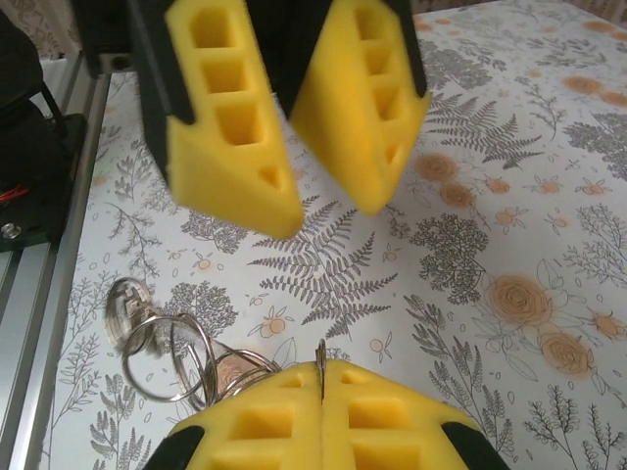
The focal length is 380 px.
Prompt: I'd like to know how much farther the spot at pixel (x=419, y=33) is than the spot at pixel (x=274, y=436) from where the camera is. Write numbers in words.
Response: forty-eight centimetres

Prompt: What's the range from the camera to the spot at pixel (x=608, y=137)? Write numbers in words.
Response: thirty-seven centimetres

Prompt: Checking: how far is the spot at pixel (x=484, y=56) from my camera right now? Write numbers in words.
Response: fifty centimetres

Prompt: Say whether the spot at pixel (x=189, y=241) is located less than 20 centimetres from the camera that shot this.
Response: no

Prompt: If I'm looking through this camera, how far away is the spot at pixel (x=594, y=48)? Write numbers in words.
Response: forty-nine centimetres

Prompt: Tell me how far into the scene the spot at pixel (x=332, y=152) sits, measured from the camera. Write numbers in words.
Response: thirteen centimetres

